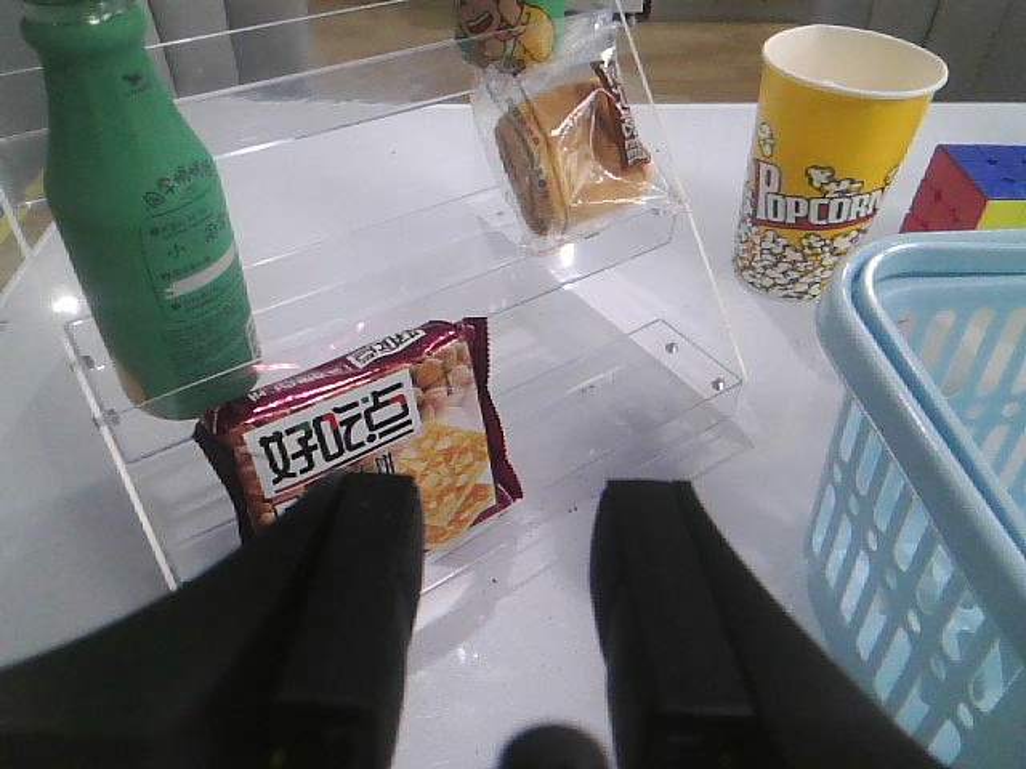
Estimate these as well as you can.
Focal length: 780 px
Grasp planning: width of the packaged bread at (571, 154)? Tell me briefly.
I'd say 75 millimetres.
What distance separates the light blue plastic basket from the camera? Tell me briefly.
It's roughly 316 millimetres from the lens.
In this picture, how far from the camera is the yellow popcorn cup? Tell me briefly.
I'd estimate 507 millimetres.
